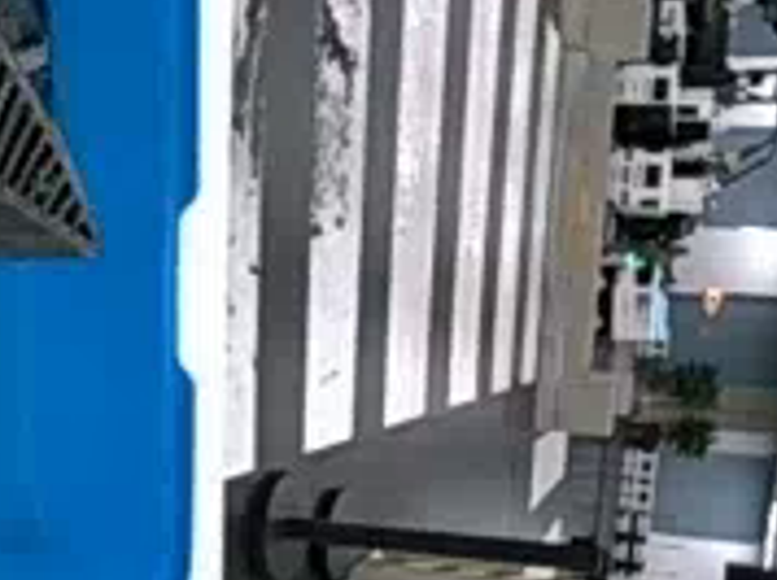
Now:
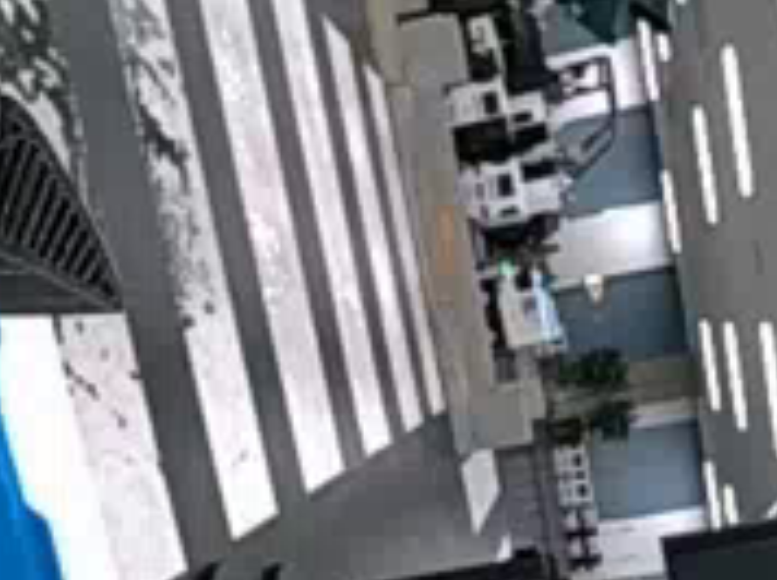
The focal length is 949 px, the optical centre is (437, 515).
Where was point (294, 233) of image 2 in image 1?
[438, 169]
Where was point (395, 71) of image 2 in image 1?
[575, 33]
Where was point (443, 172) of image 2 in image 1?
[595, 146]
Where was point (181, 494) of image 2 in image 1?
[266, 396]
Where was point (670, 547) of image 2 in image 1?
[732, 574]
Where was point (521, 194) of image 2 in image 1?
[665, 188]
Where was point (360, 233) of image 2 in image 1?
[499, 185]
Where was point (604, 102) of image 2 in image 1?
[774, 116]
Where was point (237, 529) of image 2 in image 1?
[311, 444]
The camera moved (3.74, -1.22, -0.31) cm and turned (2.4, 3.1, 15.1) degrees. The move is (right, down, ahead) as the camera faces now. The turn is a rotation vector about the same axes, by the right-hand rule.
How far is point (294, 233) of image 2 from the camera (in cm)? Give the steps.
In image 1: (438, 169)
Lens distortion: small
Without the rotation = (438, 169) rotated by (-2.4, -3.1, -15.1) degrees = (303, 230)
Disparity in x = 303 - 294 = 9 px, too small to triangulate
Depth by eye ≈ 378.8 cm
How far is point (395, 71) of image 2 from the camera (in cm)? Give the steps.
In image 1: (575, 33)
Lens distortion: small
Without the rotation = (575, 33) rotated by (-2.4, -3.1, -15.1) degrees = (399, 71)
Disparity in x = 399 - 395 = 4 px, too small to triangulate
Depth by eye ≈ 647.8 cm
